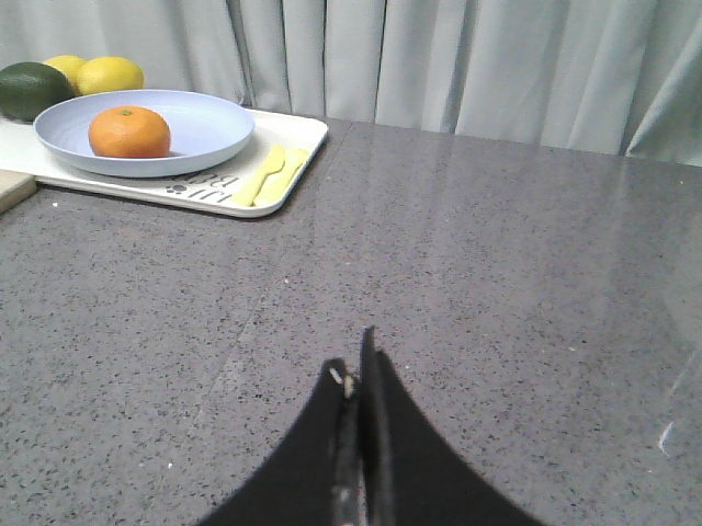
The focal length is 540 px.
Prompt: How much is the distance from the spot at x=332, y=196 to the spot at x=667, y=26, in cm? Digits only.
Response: 45.8

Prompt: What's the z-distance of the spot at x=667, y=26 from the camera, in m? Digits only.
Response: 0.647

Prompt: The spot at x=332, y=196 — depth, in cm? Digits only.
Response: 54.9

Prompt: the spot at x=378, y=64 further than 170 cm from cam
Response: No.

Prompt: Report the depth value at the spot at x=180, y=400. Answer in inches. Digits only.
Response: 12.3

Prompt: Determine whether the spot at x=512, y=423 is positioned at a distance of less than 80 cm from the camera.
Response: Yes.

